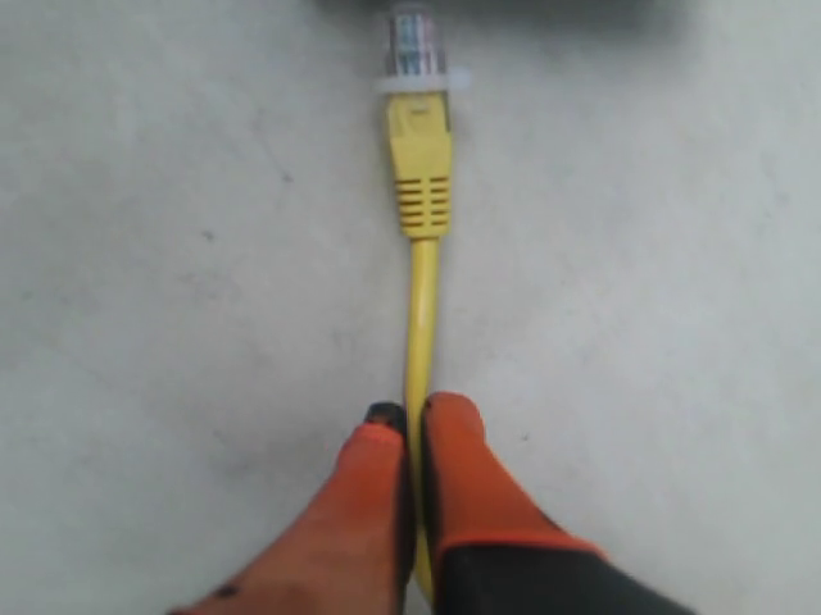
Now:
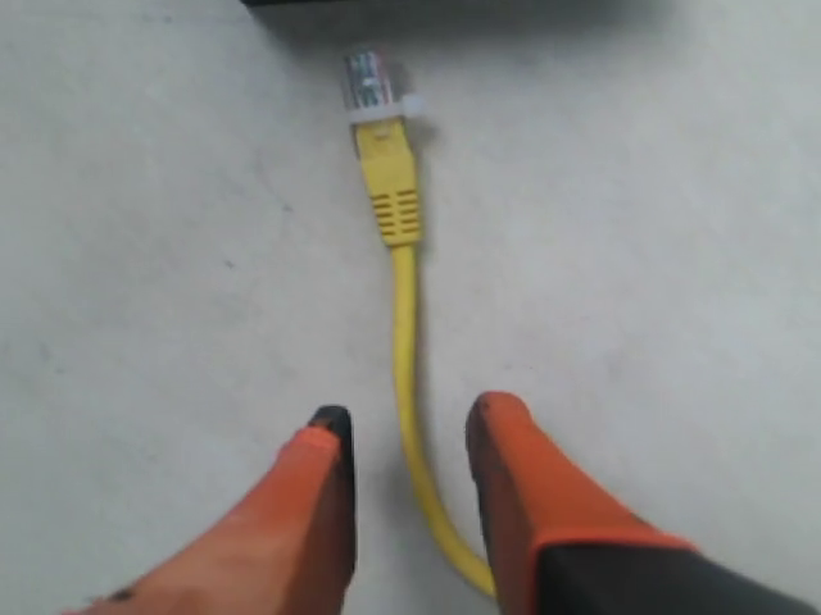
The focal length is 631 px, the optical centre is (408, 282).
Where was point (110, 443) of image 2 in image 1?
[29, 448]
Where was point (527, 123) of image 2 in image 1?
[546, 116]
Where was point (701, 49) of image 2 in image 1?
[703, 67]
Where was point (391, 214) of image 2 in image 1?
[421, 202]
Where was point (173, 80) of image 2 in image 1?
[161, 2]
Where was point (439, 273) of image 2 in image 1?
[441, 264]
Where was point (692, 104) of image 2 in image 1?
[688, 119]
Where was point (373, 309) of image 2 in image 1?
[369, 298]
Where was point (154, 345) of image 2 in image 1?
[101, 328]
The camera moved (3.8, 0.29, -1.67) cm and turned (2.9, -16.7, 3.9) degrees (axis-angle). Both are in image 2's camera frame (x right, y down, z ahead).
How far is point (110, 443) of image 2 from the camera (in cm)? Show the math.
In image 1: (29, 448)
Lens distortion: small
With the camera's turn undone = (29, 448) rotated by (-2.9, 16.7, -3.9) degrees = (255, 479)
Disparity in x = 255 - 110 = 145 px
Pixels from centre = 255 - 408 = -153 px
Depth = (focal length * move right - pixels from centre * move ahead) / disparity = (631 * 3.8 - (-153) * (-1.67)) / 145 = (2397.8 - 255.51) / 145 = 2142.29 / 145 = 14.8 cm
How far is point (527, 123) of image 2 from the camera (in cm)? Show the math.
In image 1: (546, 116)
Lens distortion: small
With the camera's turn undone = (546, 116) rotated by (-2.9, 16.7, -3.9) degrees = (742, 117)
Disparity in x = 742 - 527 = 215 px
Pixels from centre = 742 - 408 = 334 px
Depth = (focal length * move right - pixels from centre * move ahead) / disparity = (631 * 3.8 - 334 * (-1.67)) / 215 = (2397.8 - (-557.78)) / 215 = 2955.58 / 215 = 13.7 cm
